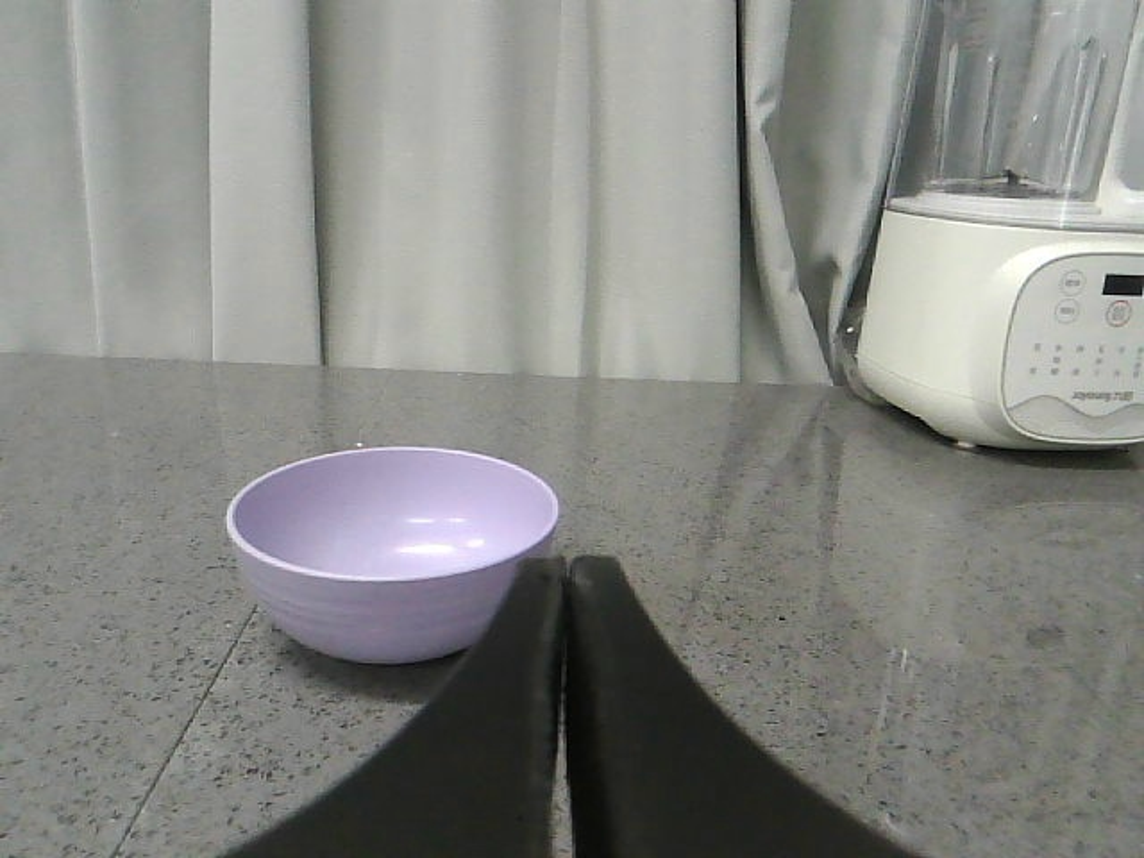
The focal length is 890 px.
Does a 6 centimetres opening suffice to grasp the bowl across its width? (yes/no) No
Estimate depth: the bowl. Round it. Roughly 41 centimetres.
